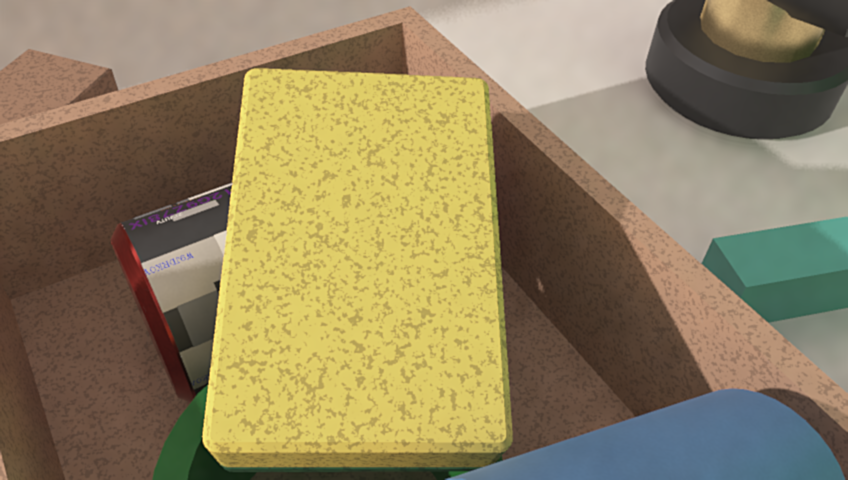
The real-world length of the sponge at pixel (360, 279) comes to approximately 11.4 cm.
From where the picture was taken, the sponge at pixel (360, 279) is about 19.3 cm away.
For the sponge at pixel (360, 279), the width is 7.3 cm.
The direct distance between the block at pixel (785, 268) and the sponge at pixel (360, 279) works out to 18.2 cm.
